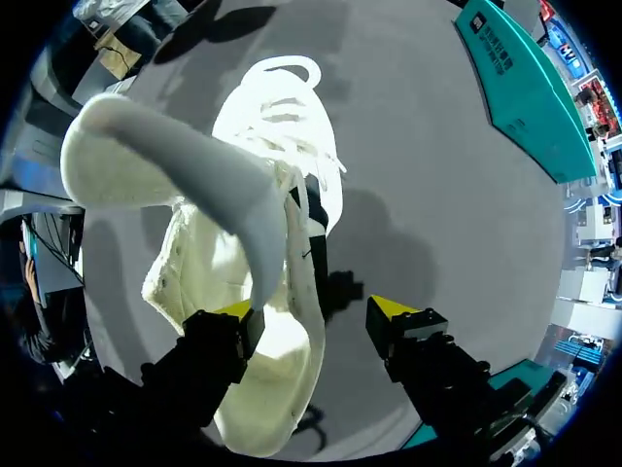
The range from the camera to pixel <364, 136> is 7.6 in.
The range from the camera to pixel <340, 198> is 7.3 in.
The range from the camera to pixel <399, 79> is 7.9 in.
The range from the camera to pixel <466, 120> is 7.9 in.
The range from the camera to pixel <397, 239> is 7.3 in.
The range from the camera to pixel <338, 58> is 7.8 in.
